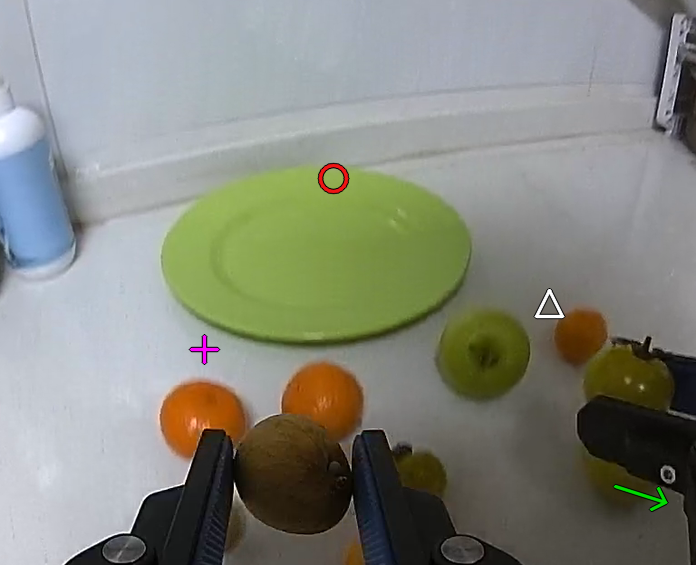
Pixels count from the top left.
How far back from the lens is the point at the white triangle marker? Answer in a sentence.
It's 36.8 centimeters away.
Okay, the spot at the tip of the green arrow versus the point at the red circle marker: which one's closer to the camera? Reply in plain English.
Looks like the spot at the tip of the green arrow.
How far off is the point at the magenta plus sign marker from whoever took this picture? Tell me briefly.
Close to 33.1 centimeters.
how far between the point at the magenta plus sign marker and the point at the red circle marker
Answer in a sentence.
That's roughly 21.1 centimeters.
